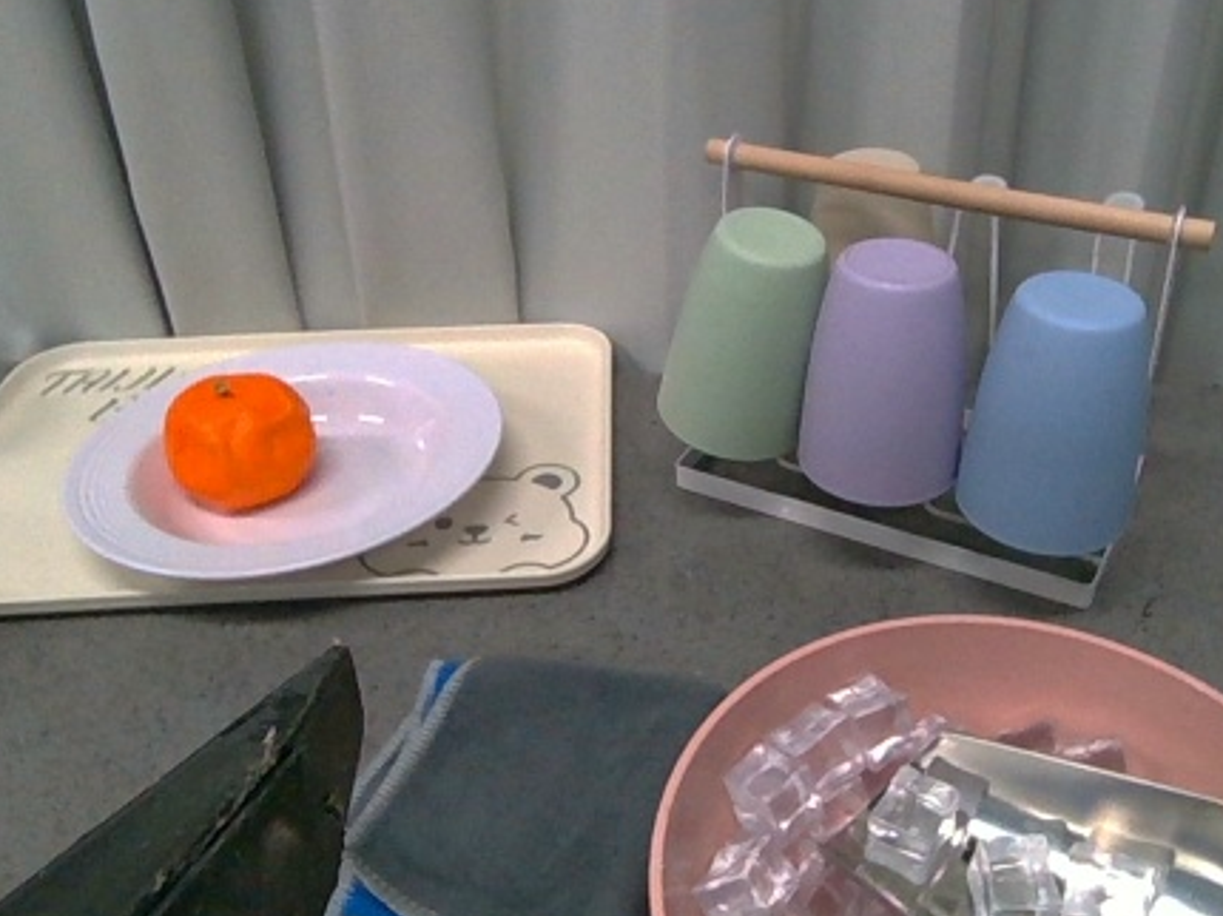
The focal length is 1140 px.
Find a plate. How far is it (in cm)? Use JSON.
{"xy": [408, 422], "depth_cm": 67.2}
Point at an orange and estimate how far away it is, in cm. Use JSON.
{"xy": [237, 430], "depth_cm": 57.9}
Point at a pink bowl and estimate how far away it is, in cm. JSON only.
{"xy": [982, 672], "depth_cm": 38.9}
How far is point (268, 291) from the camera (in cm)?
75.1
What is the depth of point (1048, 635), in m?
0.38
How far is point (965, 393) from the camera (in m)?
0.52
